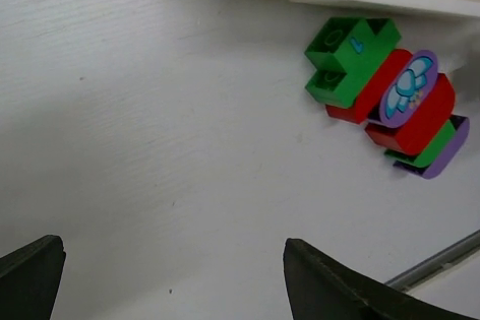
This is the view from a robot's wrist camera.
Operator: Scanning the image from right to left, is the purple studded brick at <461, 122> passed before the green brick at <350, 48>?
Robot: Yes
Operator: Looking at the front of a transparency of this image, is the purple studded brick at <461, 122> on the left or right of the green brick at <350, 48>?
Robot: Right
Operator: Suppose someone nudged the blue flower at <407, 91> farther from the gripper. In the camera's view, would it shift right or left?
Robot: Right
